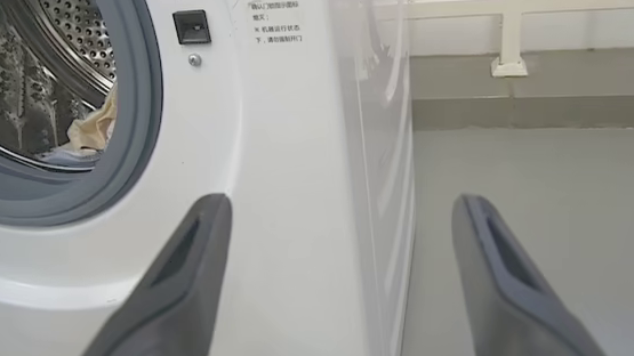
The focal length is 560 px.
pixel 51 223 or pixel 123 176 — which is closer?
pixel 123 176

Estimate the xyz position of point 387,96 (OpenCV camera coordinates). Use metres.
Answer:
(0.068, -0.077, 0.525)

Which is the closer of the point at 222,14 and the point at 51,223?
the point at 222,14

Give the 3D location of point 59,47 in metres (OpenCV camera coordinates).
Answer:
(-0.301, -0.153, 0.644)

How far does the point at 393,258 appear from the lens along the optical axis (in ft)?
1.920

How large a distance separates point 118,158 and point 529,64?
0.974m

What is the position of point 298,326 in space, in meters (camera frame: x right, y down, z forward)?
(-0.014, 0.117, 0.454)

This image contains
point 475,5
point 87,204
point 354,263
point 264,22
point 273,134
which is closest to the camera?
point 264,22

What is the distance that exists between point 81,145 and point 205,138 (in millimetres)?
234

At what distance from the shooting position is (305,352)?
0.469m

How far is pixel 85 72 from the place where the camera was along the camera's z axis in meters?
0.635

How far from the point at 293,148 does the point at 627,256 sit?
0.604 meters

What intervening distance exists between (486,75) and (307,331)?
0.819 metres

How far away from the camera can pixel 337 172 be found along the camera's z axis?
36.5 cm

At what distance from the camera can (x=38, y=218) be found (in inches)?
18.82

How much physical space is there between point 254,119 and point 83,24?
1.310ft

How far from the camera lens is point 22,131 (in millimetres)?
574

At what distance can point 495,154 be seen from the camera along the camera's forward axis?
1016 mm

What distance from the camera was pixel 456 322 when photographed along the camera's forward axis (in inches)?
27.85

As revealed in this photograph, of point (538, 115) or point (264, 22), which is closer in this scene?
point (264, 22)

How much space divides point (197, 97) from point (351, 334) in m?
0.217

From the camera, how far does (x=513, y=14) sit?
1025 mm

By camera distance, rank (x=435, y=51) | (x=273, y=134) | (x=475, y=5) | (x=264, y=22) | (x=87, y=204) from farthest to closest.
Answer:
(x=435, y=51)
(x=475, y=5)
(x=87, y=204)
(x=273, y=134)
(x=264, y=22)
